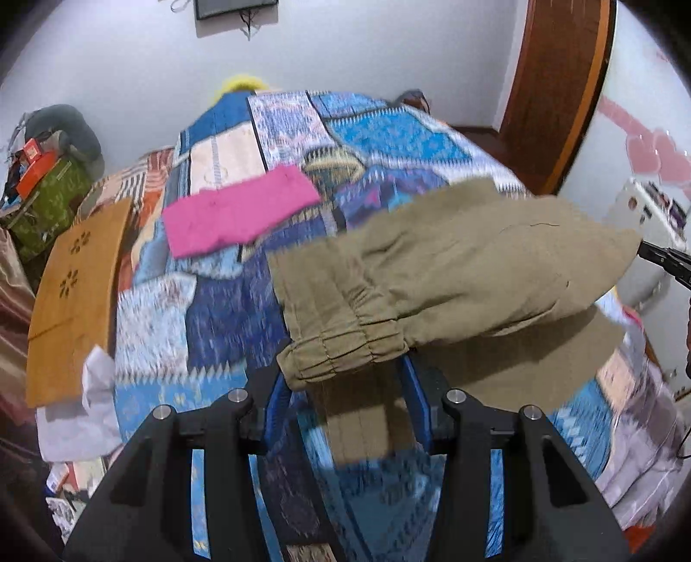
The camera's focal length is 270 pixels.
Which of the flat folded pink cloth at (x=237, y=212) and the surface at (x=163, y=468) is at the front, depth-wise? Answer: For the flat folded pink cloth at (x=237, y=212) versus the surface at (x=163, y=468), closer to the camera is the surface at (x=163, y=468).
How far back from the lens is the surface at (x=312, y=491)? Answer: The surface at (x=312, y=491) lies at roughly 13.0 centimetres from the camera.
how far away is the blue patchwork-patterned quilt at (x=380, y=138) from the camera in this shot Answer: The range from the camera to the blue patchwork-patterned quilt at (x=380, y=138) is 50.0 centimetres.
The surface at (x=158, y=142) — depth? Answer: The z-distance from the camera to the surface at (x=158, y=142) is 104.9 centimetres.
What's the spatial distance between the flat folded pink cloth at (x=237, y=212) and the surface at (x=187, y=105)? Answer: The 3D distance between the flat folded pink cloth at (x=237, y=212) and the surface at (x=187, y=105) comes to 119.4 centimetres.
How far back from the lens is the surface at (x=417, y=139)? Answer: The depth of the surface at (x=417, y=139) is 51.3 centimetres.
